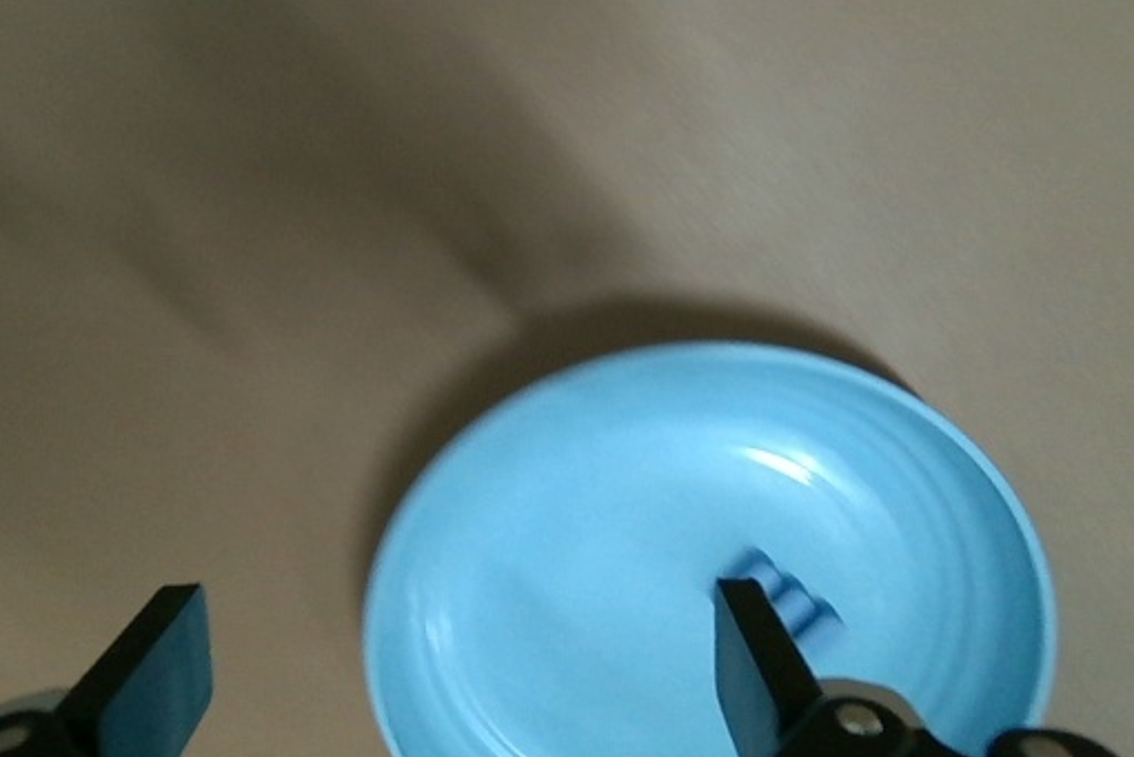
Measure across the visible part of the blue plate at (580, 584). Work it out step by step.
Physical span ~ 18.6 cm
Opposite edges: (365, 631), (1027, 513)
Apparent span = sqrt((1027 - 365)**2 + (631 - 513)**2) = 672 px
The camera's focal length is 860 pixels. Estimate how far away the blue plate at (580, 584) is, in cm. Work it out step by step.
Depth = focal length * physical span / apparent span = 860 * 18.6 / 672 = 23.8 cm
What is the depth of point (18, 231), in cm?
24.9
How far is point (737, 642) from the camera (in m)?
0.13
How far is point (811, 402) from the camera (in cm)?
23.8
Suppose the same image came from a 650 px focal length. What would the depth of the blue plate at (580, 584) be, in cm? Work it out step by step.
Depth = focal length * physical span / apparent span = 650 * 18.6 / 672 = 18.0 cm
